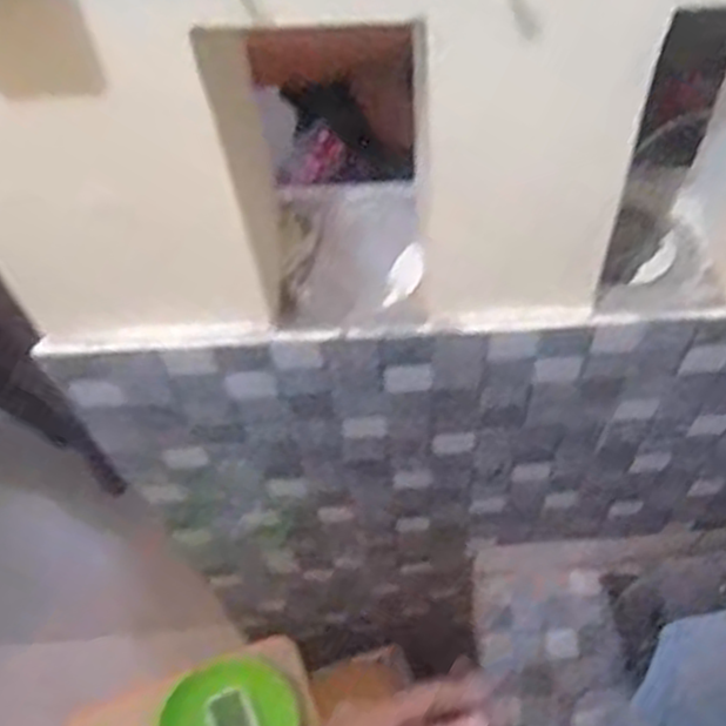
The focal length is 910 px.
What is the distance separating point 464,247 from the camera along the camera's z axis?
2.143ft

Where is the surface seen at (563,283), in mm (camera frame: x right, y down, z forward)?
(145, -56, 656)

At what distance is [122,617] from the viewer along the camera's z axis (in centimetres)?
208.2

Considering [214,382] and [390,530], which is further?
[390,530]

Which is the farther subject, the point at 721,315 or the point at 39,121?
the point at 721,315

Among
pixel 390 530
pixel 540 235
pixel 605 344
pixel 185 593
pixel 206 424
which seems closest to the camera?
pixel 540 235

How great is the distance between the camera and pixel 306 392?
0.763 metres

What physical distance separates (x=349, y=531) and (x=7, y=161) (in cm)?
58.7

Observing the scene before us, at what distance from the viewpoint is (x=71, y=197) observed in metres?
0.627

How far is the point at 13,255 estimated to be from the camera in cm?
65.1

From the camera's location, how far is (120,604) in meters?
2.097

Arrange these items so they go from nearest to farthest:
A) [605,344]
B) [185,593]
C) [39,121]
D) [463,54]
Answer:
[463,54] → [39,121] → [605,344] → [185,593]

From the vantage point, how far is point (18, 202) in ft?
2.035

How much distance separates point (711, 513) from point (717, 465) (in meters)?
0.145

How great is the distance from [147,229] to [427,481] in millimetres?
402

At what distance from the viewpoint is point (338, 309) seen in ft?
2.507

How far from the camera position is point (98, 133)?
59.5 cm

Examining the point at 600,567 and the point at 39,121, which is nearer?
the point at 39,121

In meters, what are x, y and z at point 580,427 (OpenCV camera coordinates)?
(0.207, 0.061, 0.848)

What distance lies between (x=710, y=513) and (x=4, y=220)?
82.2 centimetres

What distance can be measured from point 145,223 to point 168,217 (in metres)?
0.016

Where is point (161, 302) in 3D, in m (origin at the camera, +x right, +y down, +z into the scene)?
(-0.147, -0.042, 0.705)

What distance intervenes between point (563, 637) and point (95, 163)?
2.782 feet
